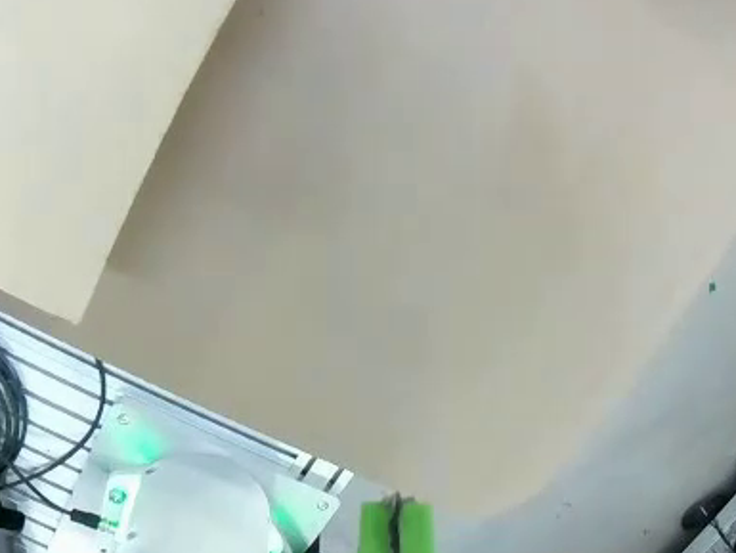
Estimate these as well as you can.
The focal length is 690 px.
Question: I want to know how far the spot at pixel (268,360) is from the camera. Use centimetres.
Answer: 42.8 centimetres

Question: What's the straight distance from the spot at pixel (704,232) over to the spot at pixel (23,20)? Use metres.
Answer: 0.419 metres

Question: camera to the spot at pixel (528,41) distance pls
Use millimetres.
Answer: 374 millimetres

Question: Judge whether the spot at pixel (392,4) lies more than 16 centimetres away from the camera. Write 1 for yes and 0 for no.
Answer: 1

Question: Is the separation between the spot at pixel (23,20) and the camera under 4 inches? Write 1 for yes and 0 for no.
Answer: 0

